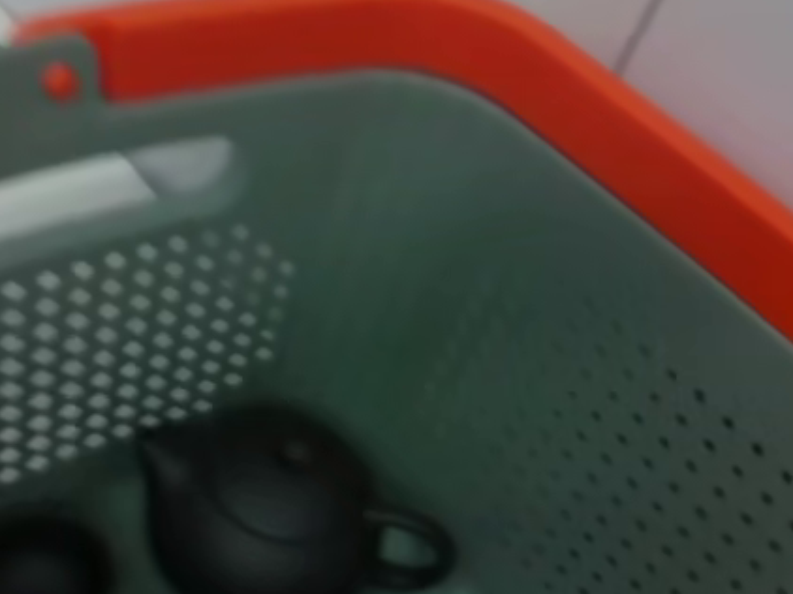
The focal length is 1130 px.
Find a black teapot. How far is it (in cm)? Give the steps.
Pixel: (267, 521)
Edges: (155, 554), (370, 482)
Size in pixels = sqrt((370 - 155)^2 + (554 - 482)^2) = 227 px
Actual size: about 7.4 cm
Depth = focal length * actual size / size in pixels = 1130 * 7.4 / 227 = 36.8 cm
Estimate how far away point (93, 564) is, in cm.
36.4
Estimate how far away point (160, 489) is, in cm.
36.4
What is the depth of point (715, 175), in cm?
28.3
